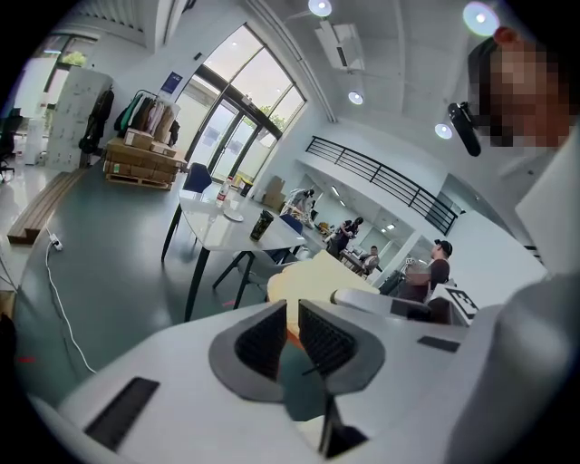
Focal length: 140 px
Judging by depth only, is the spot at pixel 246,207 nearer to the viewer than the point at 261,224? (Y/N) N.
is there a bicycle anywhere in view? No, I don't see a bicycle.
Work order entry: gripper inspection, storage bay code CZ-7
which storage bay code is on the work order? The storage bay code is CZ-7.
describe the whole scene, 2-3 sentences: The camera looks out over a large room with a dark greenish floor, white walls and tall windows. A glossy table with chairs stands in the middle, with a clothes rack and cardboard boxes behind it to the left. A few people are in the background on the right, below a black railing, and someone's pixelated face is close by at the top right.
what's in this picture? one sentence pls A tilted fisheye view from a gripper in a bright, open workspace, with its jaws in front, a white table beyond them and several people around.
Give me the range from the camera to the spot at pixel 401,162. About 3.5 m.
